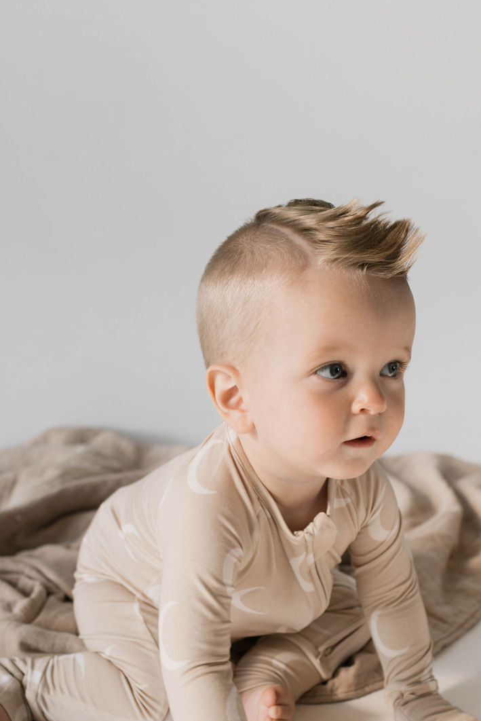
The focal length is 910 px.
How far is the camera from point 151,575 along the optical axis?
1062 mm

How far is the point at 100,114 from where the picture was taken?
1.97 m

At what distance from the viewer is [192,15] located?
6.30ft

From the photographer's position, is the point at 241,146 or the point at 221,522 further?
the point at 241,146

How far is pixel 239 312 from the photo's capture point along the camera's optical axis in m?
0.88

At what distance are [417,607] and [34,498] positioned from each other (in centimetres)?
79

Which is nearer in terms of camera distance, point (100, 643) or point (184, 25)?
point (100, 643)

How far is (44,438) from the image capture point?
6.64 ft

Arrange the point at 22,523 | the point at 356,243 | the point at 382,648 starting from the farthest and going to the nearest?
the point at 22,523 > the point at 382,648 > the point at 356,243

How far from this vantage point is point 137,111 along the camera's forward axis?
1958 millimetres

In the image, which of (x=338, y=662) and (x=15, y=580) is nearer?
(x=338, y=662)

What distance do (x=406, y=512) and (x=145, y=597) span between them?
2.01 ft

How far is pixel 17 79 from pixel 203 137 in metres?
0.41

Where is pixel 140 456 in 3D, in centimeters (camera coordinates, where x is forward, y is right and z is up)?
(191, -21, -20)

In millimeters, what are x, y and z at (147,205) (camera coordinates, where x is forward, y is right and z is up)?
(1982, -197, 329)

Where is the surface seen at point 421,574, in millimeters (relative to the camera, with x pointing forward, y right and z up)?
(1328, 268, -316)

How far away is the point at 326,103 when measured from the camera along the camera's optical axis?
74.6 inches

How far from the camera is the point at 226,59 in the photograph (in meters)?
1.92

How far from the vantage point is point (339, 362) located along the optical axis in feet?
2.74

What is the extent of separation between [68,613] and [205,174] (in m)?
1.02

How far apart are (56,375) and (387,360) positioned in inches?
53.3

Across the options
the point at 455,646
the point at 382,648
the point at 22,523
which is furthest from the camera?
the point at 22,523

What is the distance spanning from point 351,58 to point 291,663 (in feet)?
4.16
